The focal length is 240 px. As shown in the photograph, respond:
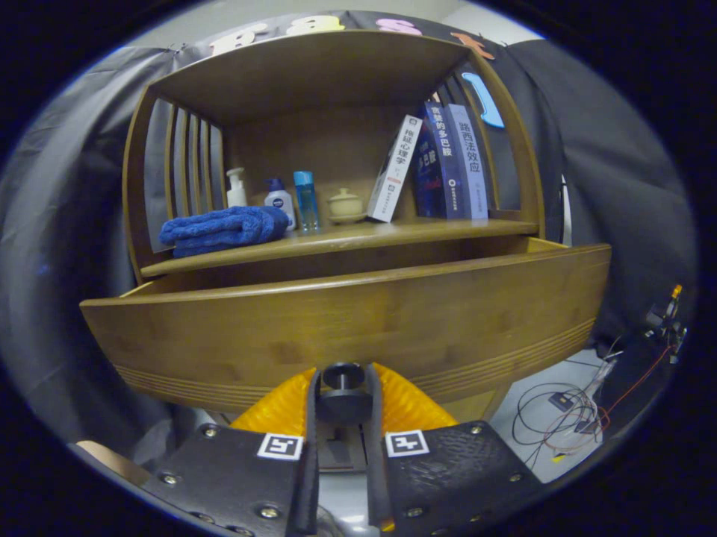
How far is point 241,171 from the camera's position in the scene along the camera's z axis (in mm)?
463

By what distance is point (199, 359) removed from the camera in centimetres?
14.2

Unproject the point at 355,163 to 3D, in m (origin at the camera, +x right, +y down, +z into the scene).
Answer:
(-0.006, -0.298, 0.553)

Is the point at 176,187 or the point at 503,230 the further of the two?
the point at 176,187

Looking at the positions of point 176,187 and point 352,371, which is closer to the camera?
point 352,371

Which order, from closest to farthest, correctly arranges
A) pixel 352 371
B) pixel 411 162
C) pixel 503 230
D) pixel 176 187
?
1. pixel 352 371
2. pixel 503 230
3. pixel 176 187
4. pixel 411 162

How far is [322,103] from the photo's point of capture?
47.1 cm

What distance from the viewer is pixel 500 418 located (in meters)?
0.592

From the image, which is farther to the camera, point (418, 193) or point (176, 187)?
point (418, 193)

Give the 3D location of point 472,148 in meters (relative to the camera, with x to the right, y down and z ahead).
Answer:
(0.194, -0.235, 0.333)

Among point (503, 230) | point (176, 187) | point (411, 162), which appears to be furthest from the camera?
point (411, 162)

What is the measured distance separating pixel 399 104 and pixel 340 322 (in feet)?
2.183

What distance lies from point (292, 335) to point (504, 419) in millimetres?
906

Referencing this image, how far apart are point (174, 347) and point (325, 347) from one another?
0.404 ft

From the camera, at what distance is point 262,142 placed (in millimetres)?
521

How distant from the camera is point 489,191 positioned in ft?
1.134

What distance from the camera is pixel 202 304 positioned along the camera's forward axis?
0.439ft

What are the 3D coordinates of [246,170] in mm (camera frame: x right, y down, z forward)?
(-284, -296, 538)

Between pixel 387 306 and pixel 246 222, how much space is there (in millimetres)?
238

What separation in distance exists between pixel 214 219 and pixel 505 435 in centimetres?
102.3

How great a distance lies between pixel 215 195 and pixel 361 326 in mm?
532

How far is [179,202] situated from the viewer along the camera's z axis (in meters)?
0.337

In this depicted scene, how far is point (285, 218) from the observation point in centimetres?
39.6
